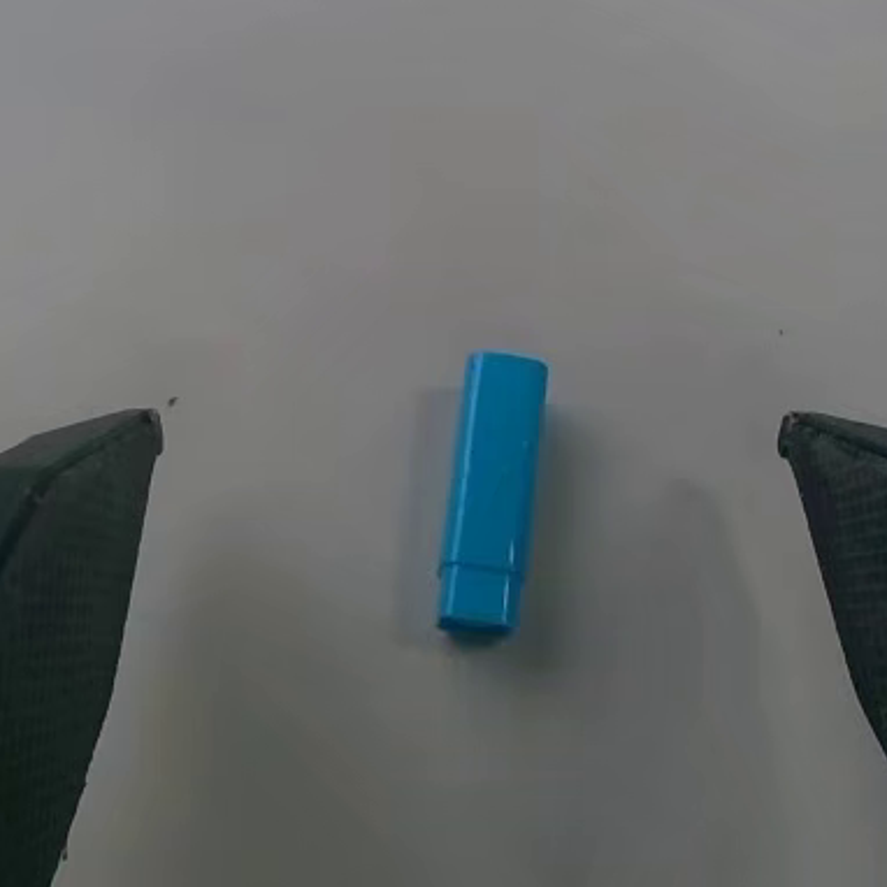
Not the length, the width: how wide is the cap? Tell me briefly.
It's about 1.0 cm across.
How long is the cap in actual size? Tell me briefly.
3.4 cm or so.
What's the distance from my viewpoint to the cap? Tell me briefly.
Looks like 10.8 cm.
